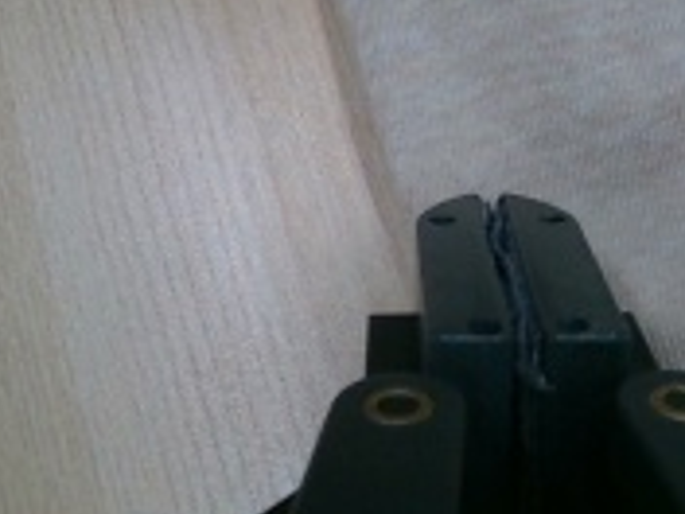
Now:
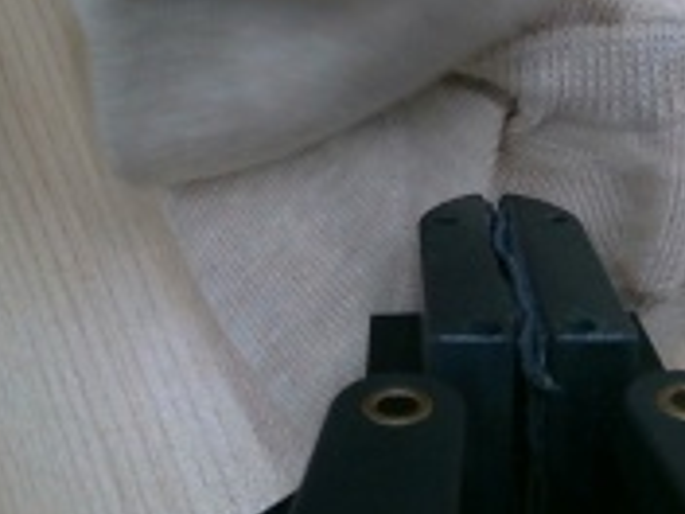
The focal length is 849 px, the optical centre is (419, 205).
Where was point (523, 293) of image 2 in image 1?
on the gripper
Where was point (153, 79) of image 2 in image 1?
moved
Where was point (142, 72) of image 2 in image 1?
moved
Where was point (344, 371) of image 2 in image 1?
out of view
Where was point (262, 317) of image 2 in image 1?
hidden
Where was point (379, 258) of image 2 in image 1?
hidden
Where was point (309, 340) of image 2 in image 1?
hidden
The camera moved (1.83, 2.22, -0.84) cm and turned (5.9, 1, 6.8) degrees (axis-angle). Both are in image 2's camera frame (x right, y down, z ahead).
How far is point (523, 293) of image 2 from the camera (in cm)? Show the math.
Same point in image 1: it moves with the camera, so can't triangulate
Depth by eye ~ 7.2 cm
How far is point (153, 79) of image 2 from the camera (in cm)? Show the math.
Same point in image 1: it moved, so can't triangulate
Depth by eye ~ 10.7 cm
